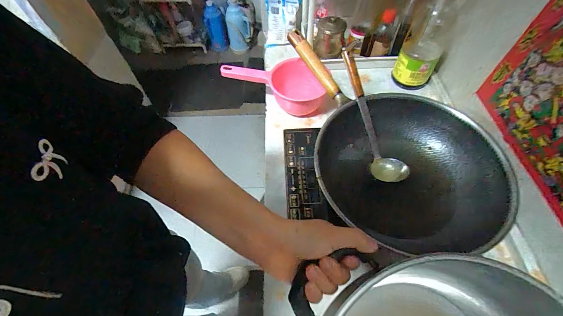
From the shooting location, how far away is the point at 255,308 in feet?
3.461

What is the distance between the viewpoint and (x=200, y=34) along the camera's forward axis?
5.720ft

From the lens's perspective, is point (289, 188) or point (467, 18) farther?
point (467, 18)

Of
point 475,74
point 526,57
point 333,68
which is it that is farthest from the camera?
point 333,68

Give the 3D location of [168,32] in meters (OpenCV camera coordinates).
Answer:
(-0.797, -0.885, 1.776)

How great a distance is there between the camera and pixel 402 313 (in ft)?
1.144

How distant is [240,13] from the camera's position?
1556 millimetres

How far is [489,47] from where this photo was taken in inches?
21.24

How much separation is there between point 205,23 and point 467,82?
160.7cm

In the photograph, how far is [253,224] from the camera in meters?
0.237

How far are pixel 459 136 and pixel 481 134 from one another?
0.117 feet

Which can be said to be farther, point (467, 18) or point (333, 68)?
point (333, 68)

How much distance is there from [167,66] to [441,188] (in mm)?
1908

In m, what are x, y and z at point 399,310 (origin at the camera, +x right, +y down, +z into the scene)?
(0.164, 0.212, 0.350)

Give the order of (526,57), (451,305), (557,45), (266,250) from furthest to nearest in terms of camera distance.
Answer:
(526,57) > (557,45) > (451,305) > (266,250)

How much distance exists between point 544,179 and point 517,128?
0.333 ft

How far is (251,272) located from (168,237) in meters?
0.866

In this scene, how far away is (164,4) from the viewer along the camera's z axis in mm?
1627

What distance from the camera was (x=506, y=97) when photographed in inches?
19.67

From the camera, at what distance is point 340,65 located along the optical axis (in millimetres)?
740

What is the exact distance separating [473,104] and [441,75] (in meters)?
0.133

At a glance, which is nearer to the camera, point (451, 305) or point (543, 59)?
point (451, 305)

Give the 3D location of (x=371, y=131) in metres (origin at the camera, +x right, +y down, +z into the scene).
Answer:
(0.195, -0.057, 0.550)
